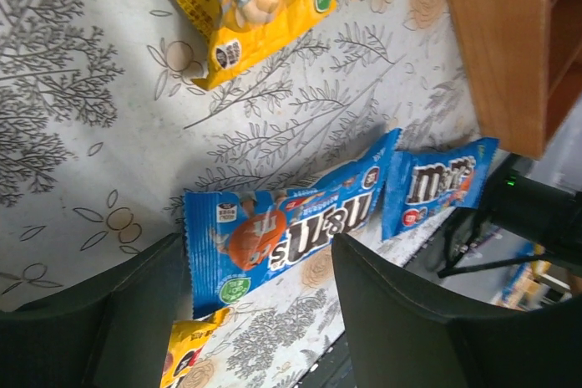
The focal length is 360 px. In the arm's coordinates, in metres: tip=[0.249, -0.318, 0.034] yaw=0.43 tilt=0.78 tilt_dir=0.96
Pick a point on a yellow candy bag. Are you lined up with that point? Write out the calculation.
Yellow candy bag: at (250, 19)
Going straight down, the gripper lands at: (251, 231)
Gap right in the picture ~ 0.000 m
Gap up in the picture ~ 0.081 m
Picture right, in the arm's axes = (cos(yaw), sin(yaw)) = (cos(0.43), sin(0.43)) = (0.909, 0.417)
Picture up, in the arm's axes = (-sin(yaw), cos(yaw)) = (-0.417, 0.909)
Move = gap right * picture right + gap up * picture up = 0.000 * (0.909, 0.417) + 0.081 * (-0.417, 0.909) = (-0.034, 0.074) m
New position = tip + move = (0.249, -0.318) + (-0.034, 0.074) = (0.215, -0.244) m
Length of the move = sqrt((-0.034)**2 + 0.074**2) = 0.081 m
Lined up (within 0.02 m)? 0.081 >= 0.02, so no
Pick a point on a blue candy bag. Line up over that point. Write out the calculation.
Blue candy bag: at (435, 179)
Going straight down, the gripper lands at: (251, 231)
Gap right in the picture ~ 0.160 m
Gap up in the picture ~ -0.026 m, ignoring height (the point only appears above the landing spot because of the viewpoint)
Picture right, in the arm's axes = (cos(yaw), sin(yaw)) = (cos(0.43), sin(0.43)) = (0.909, 0.417)
Picture up, in the arm's axes = (-sin(yaw), cos(yaw)) = (-0.417, 0.909)
Move = gap right * picture right + gap up * picture up = 0.160 * (0.909, 0.417) + (-0.026) * (-0.417, 0.909) = (0.156, 0.043) m
New position = tip + move = (0.249, -0.318) + (0.156, 0.043) = (0.405, -0.275) m
Length of the move = sqrt(0.156**2 + 0.043**2) = 0.162 m
Lined up to begin with (within 0.02 m)? 0.162 >= 0.02, so no
